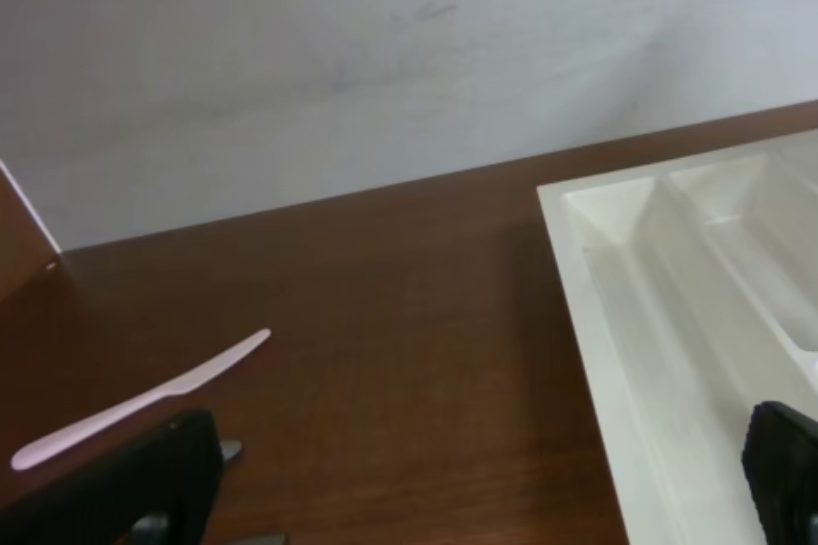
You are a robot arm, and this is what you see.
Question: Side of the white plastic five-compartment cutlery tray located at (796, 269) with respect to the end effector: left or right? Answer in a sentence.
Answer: To reach the white plastic five-compartment cutlery tray located at (796, 269), the hand has to go right.

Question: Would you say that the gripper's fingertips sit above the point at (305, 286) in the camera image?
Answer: No.

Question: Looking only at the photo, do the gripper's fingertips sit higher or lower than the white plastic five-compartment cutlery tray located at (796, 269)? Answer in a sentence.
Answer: In the photo, the gripper's fingertips appear lower than the white plastic five-compartment cutlery tray located at (796, 269).

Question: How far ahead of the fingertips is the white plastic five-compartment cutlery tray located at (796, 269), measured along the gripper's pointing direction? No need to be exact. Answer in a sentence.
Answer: The forward distance from the fingertips along the gripper's axis to the white plastic five-compartment cutlery tray located at (796, 269) is 0.25 metres.

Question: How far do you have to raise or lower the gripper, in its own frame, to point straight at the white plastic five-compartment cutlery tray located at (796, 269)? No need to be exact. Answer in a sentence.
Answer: The gripper's vertical error to the white plastic five-compartment cutlery tray located at (796, 269), expressed in its own frame, is 0.11 metres down.

